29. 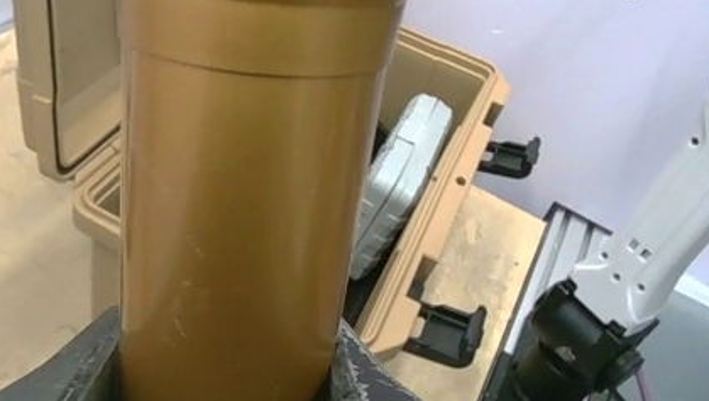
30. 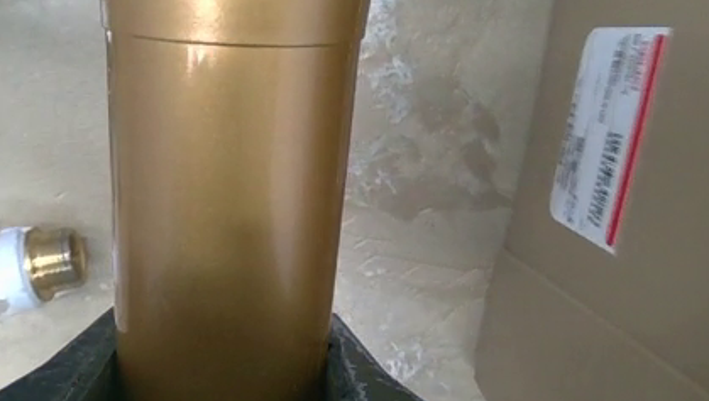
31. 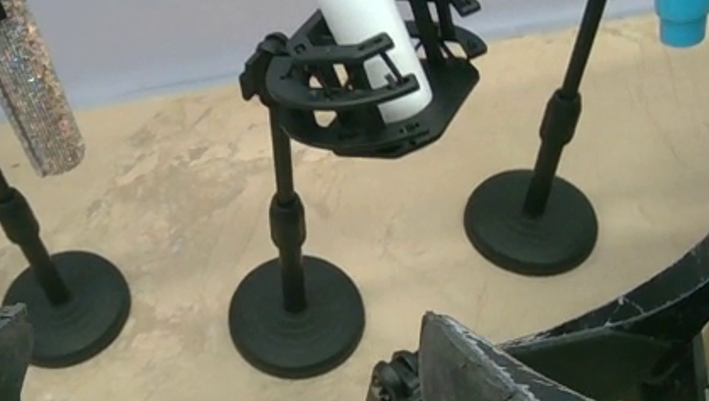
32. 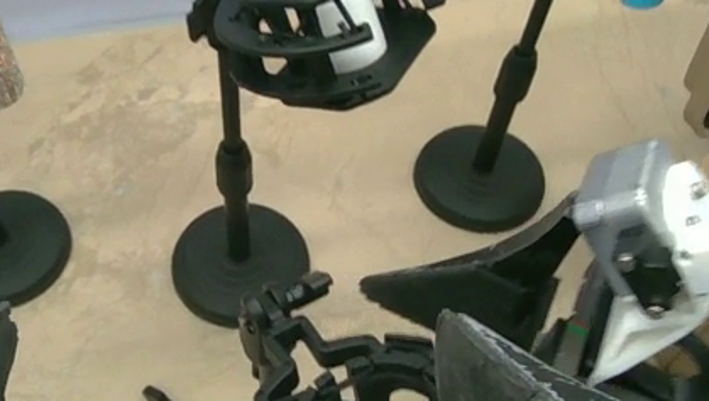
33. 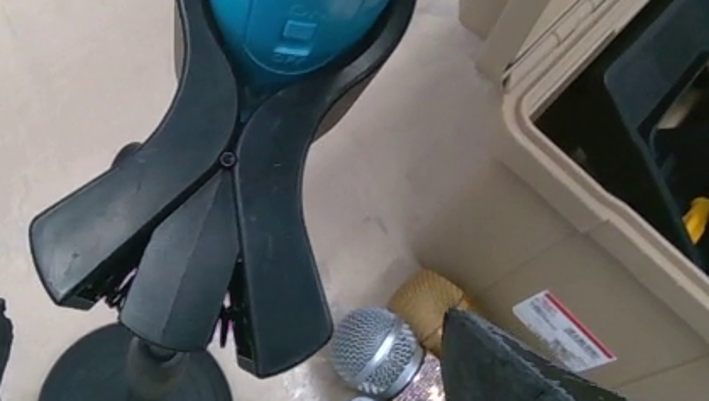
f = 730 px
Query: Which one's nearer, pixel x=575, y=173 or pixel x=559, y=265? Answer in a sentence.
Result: Measured from the camera, the closer of pixel x=575, y=173 and pixel x=559, y=265 is pixel x=575, y=173.
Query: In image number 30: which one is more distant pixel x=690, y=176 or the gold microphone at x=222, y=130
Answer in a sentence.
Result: As for pixel x=690, y=176 and the gold microphone at x=222, y=130, the farther away is pixel x=690, y=176.
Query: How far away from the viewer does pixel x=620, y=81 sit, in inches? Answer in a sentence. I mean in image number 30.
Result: From the lens, pixel x=620, y=81 is about 7.7 inches away.
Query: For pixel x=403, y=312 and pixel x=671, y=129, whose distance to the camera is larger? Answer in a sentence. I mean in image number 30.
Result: When pixel x=403, y=312 and pixel x=671, y=129 are compared by camera distance, the farther is pixel x=403, y=312.
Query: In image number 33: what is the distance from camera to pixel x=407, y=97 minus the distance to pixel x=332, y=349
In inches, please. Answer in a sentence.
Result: Compared with pixel x=332, y=349, pixel x=407, y=97 is farther from the lens by 5.5 inches.
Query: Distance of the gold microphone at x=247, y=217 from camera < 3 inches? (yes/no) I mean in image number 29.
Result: No
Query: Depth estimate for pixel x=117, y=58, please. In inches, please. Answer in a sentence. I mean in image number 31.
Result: The camera sees pixel x=117, y=58 at a depth of 30.1 inches.
